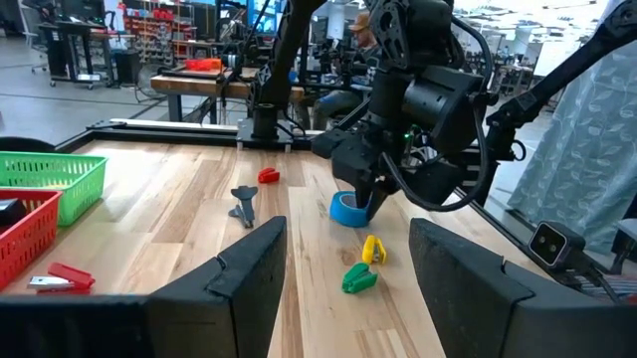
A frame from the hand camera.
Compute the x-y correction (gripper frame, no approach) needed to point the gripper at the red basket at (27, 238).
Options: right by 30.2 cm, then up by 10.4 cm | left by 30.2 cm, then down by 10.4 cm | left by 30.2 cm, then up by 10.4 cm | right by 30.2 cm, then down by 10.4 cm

left by 30.2 cm, then down by 10.4 cm

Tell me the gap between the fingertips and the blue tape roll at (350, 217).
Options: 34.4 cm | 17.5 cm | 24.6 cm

34.4 cm

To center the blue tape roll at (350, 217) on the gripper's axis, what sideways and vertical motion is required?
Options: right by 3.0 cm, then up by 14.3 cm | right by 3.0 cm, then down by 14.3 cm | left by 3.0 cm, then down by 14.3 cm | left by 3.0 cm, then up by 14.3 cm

right by 3.0 cm, then down by 14.3 cm

